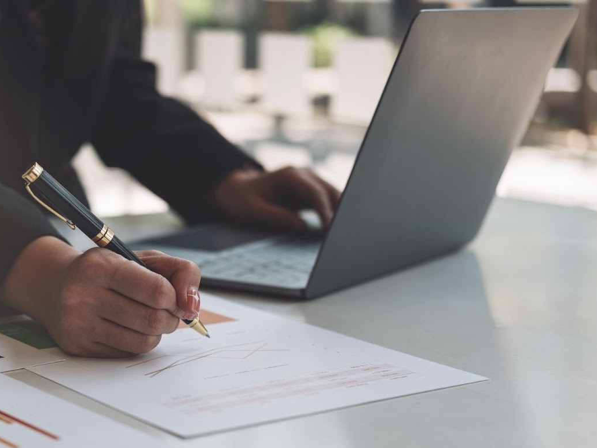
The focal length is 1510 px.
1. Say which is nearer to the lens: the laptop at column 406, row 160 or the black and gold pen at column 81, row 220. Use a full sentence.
The nearer to the camera, of the laptop at column 406, row 160 and the black and gold pen at column 81, row 220, is the black and gold pen.
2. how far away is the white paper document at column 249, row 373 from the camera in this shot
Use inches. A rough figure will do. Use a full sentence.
The z-distance from the camera to the white paper document at column 249, row 373 is 32 inches.
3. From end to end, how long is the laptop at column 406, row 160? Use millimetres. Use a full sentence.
The longest side of the laptop at column 406, row 160 is approximately 302 millimetres.
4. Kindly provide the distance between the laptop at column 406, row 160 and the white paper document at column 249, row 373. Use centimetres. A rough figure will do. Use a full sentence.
The white paper document at column 249, row 373 lies at a distance from the laptop at column 406, row 160 of about 24 centimetres.
